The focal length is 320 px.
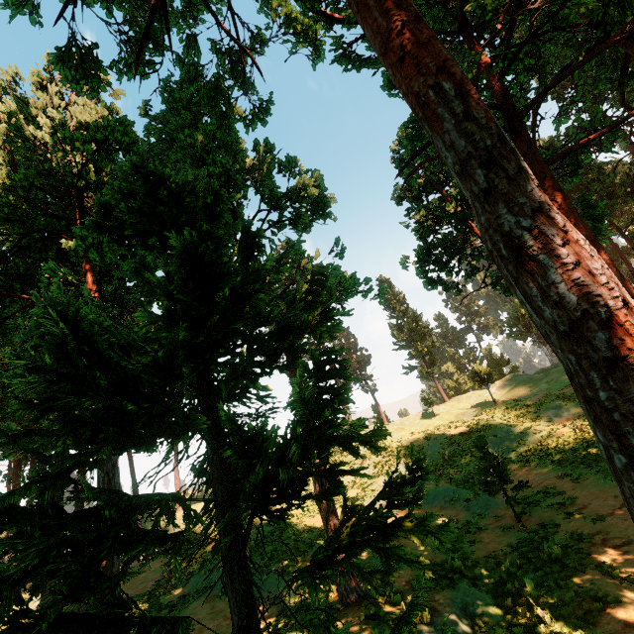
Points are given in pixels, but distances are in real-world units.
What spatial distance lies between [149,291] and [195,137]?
5.90 meters

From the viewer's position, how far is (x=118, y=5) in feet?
30.3

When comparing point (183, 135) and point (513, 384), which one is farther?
point (513, 384)

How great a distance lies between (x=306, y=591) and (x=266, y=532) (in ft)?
25.2

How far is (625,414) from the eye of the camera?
2.78 m

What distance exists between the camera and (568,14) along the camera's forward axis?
7.67 metres

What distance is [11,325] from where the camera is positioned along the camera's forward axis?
47.5 ft

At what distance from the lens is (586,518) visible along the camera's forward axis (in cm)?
1187

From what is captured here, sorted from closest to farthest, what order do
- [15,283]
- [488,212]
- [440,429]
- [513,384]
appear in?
[488,212], [15,283], [440,429], [513,384]

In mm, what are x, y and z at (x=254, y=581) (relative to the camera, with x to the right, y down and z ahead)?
(-803, 3383, 4047)

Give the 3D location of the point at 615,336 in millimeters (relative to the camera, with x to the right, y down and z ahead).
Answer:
(2727, 176, 2895)

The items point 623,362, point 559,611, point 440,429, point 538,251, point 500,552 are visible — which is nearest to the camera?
point 623,362

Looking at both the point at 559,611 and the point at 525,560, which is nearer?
the point at 559,611

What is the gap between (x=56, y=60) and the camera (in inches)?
328

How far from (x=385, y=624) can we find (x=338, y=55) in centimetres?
1566

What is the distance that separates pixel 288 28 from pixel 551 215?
1074 centimetres

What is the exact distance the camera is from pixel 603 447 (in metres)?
3.02

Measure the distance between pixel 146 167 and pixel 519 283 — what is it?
5.97m

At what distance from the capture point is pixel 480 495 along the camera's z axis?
16.5 metres

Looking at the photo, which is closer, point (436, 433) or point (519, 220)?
point (519, 220)

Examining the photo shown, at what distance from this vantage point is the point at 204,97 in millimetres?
10727

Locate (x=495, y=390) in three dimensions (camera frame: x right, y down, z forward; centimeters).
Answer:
(2522, 1041, 4472)

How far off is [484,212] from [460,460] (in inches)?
951
